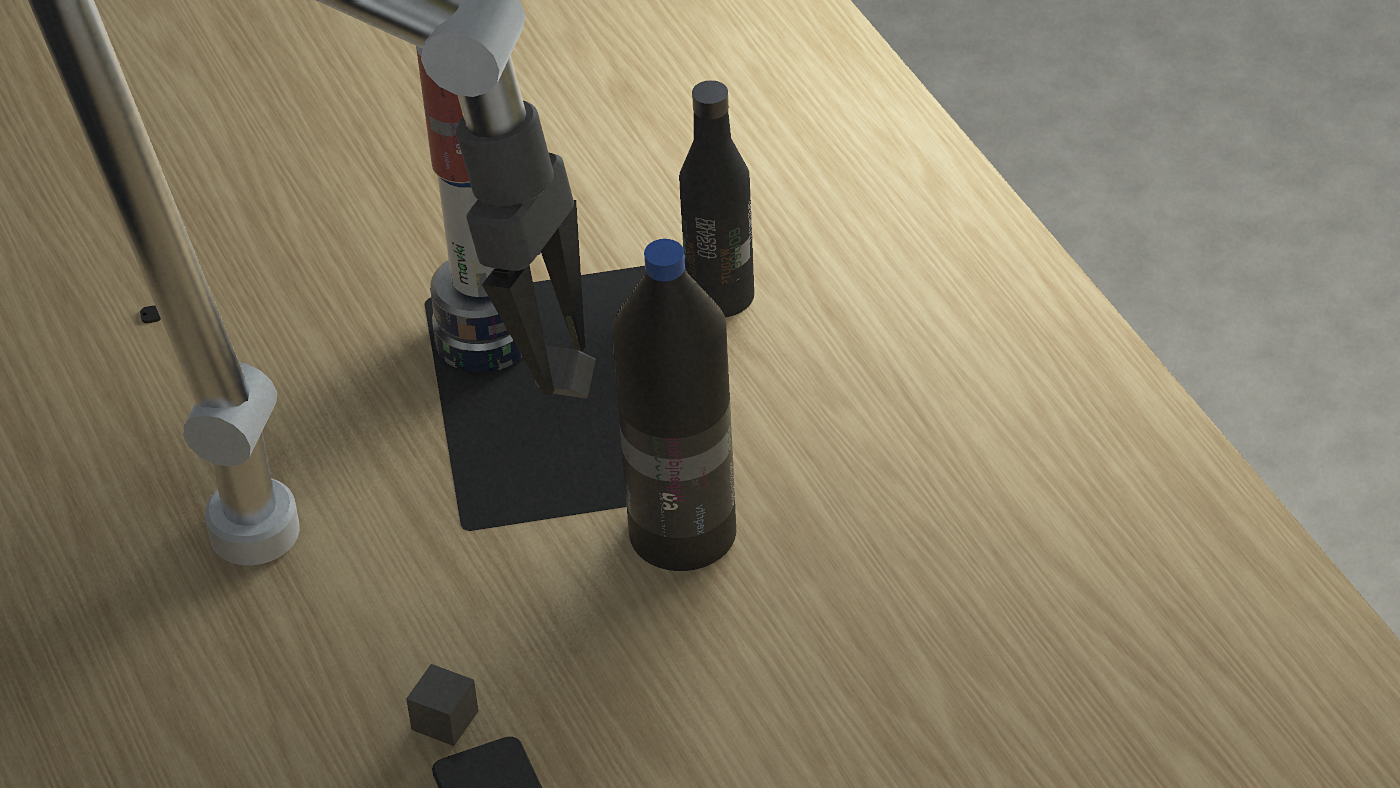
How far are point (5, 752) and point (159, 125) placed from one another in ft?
2.439

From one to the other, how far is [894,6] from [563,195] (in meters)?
2.341

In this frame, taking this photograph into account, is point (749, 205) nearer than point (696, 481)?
No

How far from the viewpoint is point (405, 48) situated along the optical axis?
3.148 meters

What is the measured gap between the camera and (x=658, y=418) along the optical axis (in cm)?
254.1

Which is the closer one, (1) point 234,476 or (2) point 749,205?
(1) point 234,476

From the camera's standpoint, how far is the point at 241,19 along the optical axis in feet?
10.465

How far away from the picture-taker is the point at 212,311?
2.529 m

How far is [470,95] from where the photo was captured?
7.505 feet

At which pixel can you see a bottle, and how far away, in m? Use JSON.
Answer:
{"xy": [717, 205], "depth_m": 2.778}

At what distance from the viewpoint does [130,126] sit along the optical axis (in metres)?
2.399

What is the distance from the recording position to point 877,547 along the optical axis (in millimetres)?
2675

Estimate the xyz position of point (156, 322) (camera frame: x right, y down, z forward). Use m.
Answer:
(-0.477, -0.063, 2.896)

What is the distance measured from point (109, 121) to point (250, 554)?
1.448 feet

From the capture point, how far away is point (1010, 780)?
250.4 cm

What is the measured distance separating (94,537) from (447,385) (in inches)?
12.88

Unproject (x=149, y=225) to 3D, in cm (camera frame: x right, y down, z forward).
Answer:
(-40.9, -12.5, 245.2)
